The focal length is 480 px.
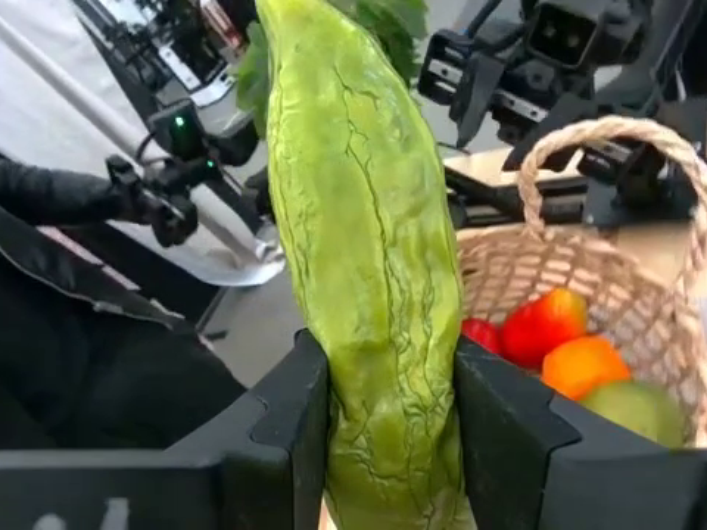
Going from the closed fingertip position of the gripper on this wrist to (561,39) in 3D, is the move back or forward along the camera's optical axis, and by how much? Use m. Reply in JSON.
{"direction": "forward", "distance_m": 0.244}

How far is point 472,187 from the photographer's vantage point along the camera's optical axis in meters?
0.667

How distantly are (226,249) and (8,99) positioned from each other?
41.25 inches

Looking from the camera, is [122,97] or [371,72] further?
[122,97]

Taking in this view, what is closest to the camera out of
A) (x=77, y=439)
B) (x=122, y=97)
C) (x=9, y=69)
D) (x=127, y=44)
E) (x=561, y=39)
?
(x=561, y=39)

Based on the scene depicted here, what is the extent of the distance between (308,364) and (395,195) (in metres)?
0.035

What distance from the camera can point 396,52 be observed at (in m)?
0.414

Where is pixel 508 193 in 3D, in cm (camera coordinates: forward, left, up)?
(66.9, -21.8, 10.0)

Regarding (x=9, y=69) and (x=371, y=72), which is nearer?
(x=371, y=72)

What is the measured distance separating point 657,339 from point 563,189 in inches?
11.15

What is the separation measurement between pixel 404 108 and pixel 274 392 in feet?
0.189

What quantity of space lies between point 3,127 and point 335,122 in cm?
188.2

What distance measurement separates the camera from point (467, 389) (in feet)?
0.284

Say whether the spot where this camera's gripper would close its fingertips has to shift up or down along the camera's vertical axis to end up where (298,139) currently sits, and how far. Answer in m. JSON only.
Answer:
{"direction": "up", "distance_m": 0.043}

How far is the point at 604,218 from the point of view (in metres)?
0.573

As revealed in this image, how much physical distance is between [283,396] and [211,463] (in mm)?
36

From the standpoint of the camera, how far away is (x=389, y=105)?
90mm

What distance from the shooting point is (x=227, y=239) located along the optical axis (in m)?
2.323

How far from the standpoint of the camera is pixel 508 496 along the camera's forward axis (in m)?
0.071

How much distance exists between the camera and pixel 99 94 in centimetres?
169.8

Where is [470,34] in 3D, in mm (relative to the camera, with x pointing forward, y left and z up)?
(376, -93, 183)

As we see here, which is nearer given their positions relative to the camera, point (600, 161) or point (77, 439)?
point (600, 161)

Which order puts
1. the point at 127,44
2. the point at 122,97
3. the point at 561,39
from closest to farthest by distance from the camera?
the point at 561,39
the point at 122,97
the point at 127,44

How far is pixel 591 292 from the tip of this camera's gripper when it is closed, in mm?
408

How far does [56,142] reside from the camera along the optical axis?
1.626 m

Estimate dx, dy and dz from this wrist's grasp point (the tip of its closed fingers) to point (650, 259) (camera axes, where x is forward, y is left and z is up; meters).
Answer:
(0.432, -0.329, 0.025)

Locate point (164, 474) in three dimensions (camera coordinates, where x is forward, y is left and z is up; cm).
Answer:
(3.4, 1.4, -1.5)
